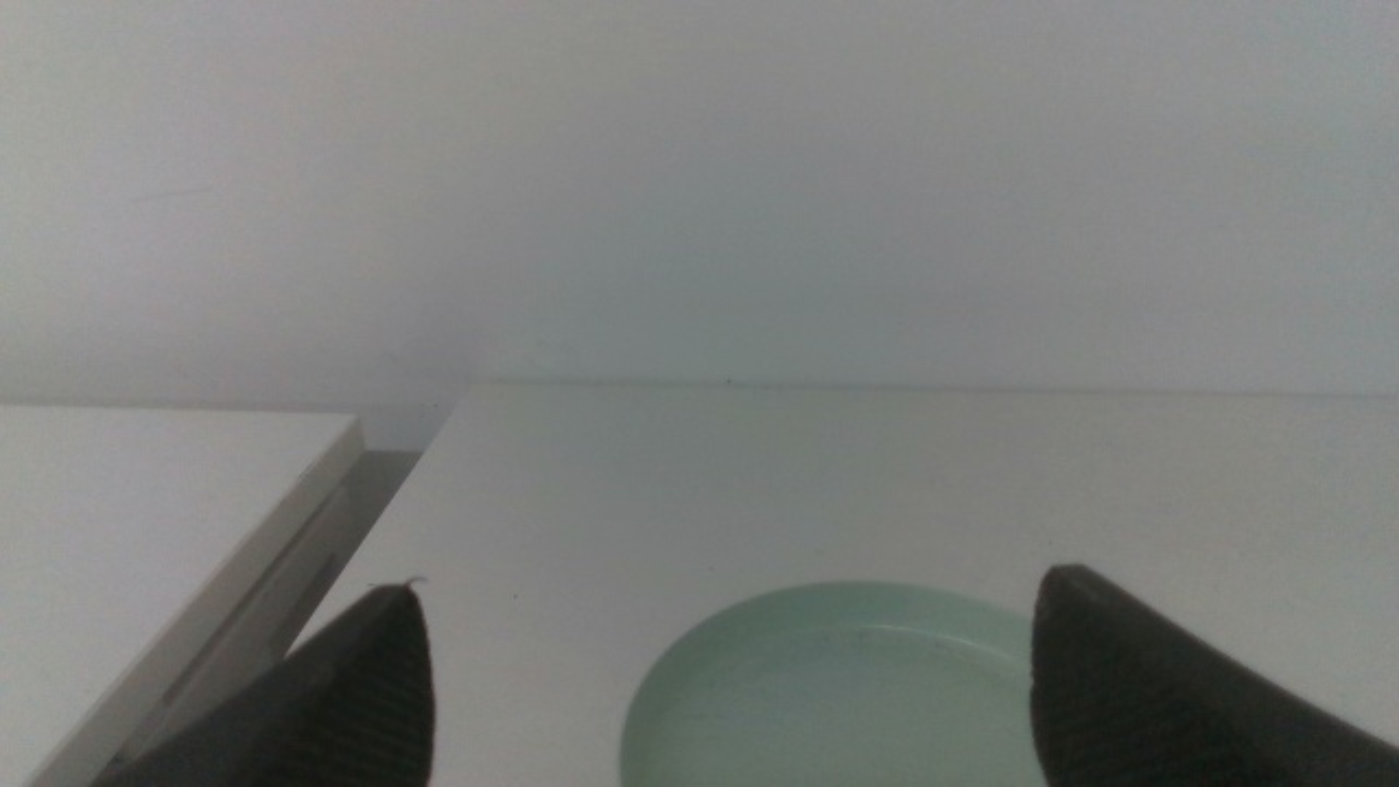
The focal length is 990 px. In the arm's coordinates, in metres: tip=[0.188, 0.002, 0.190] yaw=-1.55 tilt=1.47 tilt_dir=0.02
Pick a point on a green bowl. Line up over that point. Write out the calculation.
Green bowl: pixel (842, 689)
Spot straight below the gripper: below the picture
Error right in the picture: about 0.057 m
Error up in the picture: about 0.199 m
Picture right, in the arm's axes = (cos(yaw), sin(yaw)) = (cos(-1.55), sin(-1.55)) = (0.021, -1.000)
Picture up, in the arm's axes = (-sin(yaw), cos(yaw)) = (1.000, 0.021)
Move = error right * picture right + error up * picture up = 0.057 * (0.021, -1.000) + 0.199 * (1.000, 0.021) = (0.200, -0.053) m
Target = tip + move = (0.188, 0.002) + (0.200, -0.053) = (0.388, -0.051) m
Distance to move = sqrt(0.200^2 + (-0.053)^2) = 0.207 m
Already lined up (within 0.02 m)? 0.207 >= 0.02, so no
